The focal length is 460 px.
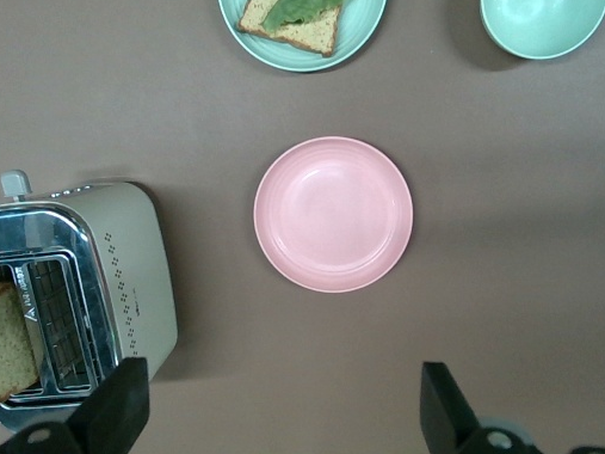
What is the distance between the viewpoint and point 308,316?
2.083ft

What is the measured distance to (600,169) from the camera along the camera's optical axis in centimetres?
56.0

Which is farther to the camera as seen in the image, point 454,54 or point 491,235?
point 491,235

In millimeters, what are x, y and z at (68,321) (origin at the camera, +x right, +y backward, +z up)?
(-241, -485, -98)

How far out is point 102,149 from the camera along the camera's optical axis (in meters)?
0.607

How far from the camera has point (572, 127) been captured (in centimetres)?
55.3

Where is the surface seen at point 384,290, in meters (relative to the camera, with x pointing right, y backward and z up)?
(0.110, -0.619, -0.085)

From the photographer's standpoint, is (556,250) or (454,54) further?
(556,250)

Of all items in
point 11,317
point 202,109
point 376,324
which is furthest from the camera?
point 376,324

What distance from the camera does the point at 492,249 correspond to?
23.38 inches

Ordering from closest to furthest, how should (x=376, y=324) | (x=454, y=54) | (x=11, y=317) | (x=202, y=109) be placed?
(x=11, y=317)
(x=454, y=54)
(x=202, y=109)
(x=376, y=324)

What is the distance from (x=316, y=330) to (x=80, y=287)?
309 mm

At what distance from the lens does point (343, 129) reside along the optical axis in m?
0.578

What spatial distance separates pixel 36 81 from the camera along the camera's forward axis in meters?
0.595

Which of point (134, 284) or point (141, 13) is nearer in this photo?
point (134, 284)

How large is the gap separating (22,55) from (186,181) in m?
0.262

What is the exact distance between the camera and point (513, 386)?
0.631 metres

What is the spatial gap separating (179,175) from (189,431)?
0.376m

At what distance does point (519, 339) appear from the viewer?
0.616 m

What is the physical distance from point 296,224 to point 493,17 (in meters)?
0.340

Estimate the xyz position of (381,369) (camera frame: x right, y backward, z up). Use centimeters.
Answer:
(10.9, -64.3, -19.7)

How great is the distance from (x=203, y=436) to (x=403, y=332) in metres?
0.331

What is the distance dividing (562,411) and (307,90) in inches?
21.93
